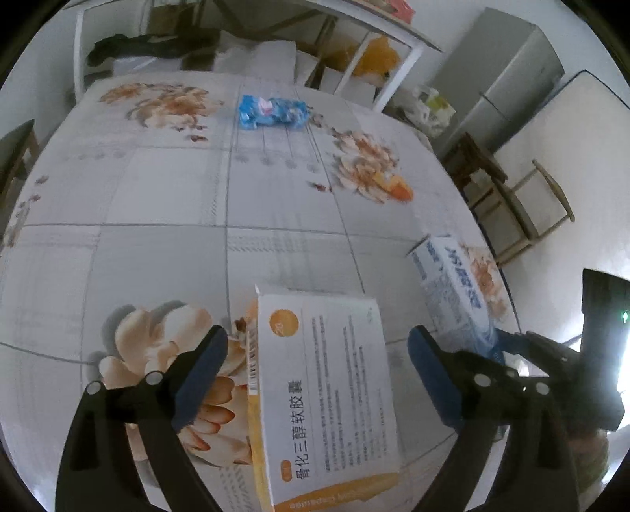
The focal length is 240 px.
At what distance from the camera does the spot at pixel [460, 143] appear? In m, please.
1.257 metres.
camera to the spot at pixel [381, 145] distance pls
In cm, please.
34.1 centimetres.
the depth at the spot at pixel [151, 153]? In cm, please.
17.4 centimetres.
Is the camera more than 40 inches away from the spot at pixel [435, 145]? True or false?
True.
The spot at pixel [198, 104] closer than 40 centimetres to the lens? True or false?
True.
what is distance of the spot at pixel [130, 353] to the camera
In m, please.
0.103 metres.
